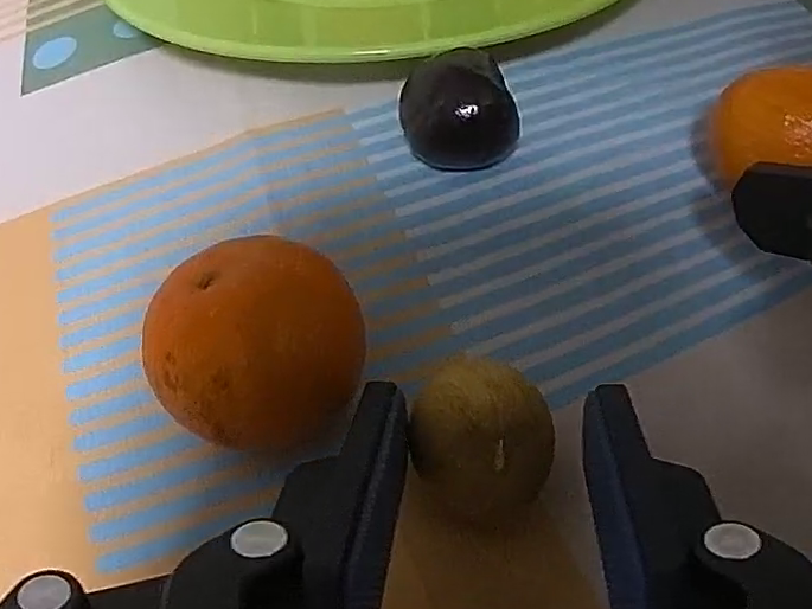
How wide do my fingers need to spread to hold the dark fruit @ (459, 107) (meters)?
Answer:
around 0.027 m
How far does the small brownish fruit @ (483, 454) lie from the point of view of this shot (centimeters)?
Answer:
around 11.4 cm
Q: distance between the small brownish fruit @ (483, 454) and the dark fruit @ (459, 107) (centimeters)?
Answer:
around 8.3 cm
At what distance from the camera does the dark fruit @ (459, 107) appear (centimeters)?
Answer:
around 16.7 cm
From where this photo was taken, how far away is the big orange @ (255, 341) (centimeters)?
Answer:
around 11.3 cm
